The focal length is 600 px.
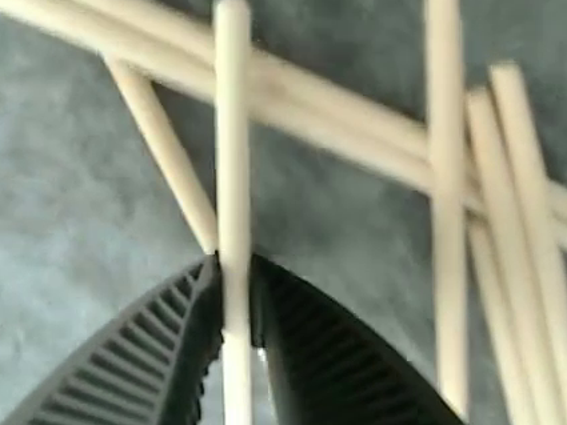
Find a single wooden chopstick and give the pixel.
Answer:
(234, 124)

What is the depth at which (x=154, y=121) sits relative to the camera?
0.394 ft

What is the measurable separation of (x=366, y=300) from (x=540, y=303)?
36mm

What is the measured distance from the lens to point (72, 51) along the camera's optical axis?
0.12 m

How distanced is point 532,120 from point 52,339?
4.59 inches

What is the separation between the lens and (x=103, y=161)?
0.415 feet

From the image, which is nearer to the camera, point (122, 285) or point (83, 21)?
point (83, 21)

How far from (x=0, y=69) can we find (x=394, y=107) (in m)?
0.08

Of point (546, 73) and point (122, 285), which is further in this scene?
point (122, 285)

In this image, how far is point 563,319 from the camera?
12.4 cm

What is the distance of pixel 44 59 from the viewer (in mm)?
120

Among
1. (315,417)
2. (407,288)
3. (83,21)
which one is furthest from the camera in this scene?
(407,288)

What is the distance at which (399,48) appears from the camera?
11.3 cm

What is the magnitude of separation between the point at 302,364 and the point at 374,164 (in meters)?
0.04

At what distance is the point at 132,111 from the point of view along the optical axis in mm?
121

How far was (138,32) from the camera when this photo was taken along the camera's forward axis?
0.11 m

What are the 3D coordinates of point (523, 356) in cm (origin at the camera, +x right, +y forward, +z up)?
(5.1, 13.0, -3.1)

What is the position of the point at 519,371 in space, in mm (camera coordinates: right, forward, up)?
(52, 134, -35)
